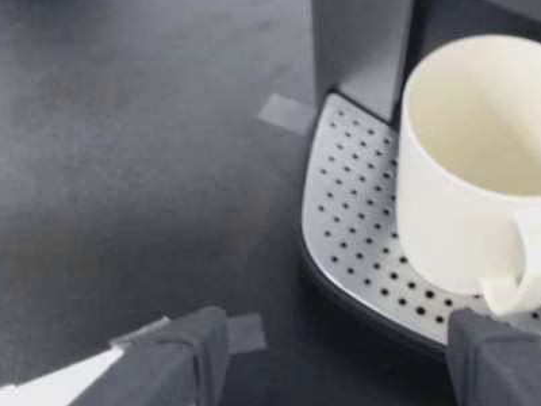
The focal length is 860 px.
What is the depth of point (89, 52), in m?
0.48
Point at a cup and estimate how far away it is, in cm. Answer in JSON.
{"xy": [503, 164], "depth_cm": 39.0}
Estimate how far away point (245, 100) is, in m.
0.47
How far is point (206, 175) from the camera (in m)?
0.45
